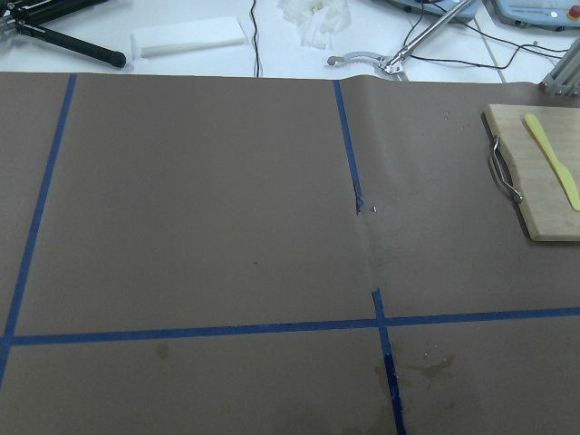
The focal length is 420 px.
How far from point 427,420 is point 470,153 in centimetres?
38.8

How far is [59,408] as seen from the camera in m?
0.408

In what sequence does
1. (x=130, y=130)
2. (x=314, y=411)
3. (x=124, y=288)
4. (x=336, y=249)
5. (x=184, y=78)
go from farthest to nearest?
(x=184, y=78)
(x=130, y=130)
(x=336, y=249)
(x=124, y=288)
(x=314, y=411)

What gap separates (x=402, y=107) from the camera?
0.668 m

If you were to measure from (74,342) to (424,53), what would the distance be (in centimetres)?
84.3

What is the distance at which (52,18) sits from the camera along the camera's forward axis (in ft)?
2.647

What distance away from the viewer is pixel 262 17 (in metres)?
0.903

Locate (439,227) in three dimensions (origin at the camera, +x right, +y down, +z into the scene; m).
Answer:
(0.199, 0.011, 0.563)

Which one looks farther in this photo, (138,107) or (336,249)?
(138,107)

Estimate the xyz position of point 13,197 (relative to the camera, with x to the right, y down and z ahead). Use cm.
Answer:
(-34.0, -2.8, 51.5)

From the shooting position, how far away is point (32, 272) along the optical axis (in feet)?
1.548

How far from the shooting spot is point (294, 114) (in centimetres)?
63.4

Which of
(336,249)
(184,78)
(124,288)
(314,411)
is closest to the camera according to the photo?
(314,411)

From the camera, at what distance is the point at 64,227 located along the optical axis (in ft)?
1.651

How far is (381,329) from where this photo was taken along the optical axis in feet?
1.588

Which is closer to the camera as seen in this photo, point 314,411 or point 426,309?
point 314,411

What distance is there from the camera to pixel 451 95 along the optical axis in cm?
69.4

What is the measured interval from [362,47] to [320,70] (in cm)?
12.3

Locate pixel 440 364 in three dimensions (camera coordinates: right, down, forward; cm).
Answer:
(16.8, 16.2, 47.1)

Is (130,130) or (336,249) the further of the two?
(130,130)

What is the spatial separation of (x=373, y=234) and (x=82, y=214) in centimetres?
36.4

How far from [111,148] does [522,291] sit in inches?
22.26

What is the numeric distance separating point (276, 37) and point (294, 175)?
1.437ft
